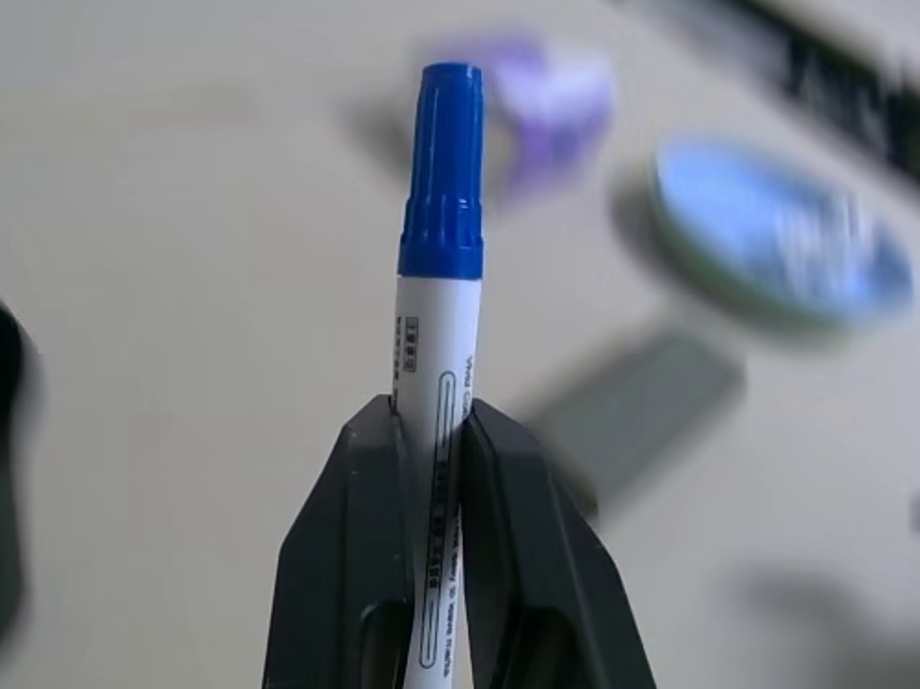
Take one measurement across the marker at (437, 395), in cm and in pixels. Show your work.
True span ~ 1.2 cm
Opposite edges: (393, 393), (470, 397)
Apparent span = sqrt((470 - 393)**2 + (397 - 393)**2) = 77 px
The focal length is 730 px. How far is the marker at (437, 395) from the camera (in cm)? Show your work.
Depth = focal length * true span / apparent span = 730 * 1.2 / 77 = 11.4 cm
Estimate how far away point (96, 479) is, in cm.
26.9
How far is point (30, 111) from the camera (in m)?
0.401
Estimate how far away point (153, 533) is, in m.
0.263
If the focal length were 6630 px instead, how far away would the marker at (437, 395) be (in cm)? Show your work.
Depth = focal length * true span / apparent span = 6630 * 1.2 / 77 = 103.3 cm
